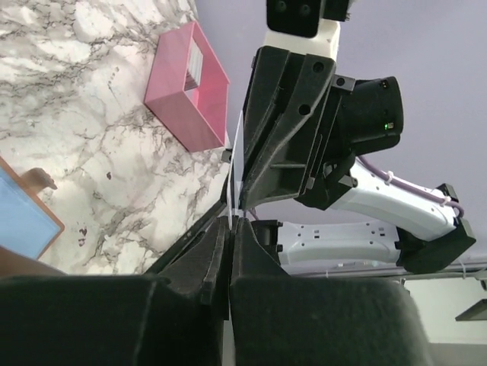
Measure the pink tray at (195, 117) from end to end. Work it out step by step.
True size: about 20.9 cm
Edges: (182, 144), (192, 22)
Apparent size = sqrt((192 - 182)^2 + (144 - 22)^2) = 122 px
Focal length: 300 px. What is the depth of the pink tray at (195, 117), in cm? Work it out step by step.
Depth = focal length * true size / apparent size = 300 * 20.9 / 122 = 51.4 cm
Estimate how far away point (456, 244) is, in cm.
40.2
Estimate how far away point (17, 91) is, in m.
0.279
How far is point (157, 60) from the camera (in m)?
0.500
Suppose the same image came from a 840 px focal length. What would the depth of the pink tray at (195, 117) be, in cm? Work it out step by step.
Depth = focal length * true size / apparent size = 840 * 20.9 / 122 = 143.9 cm
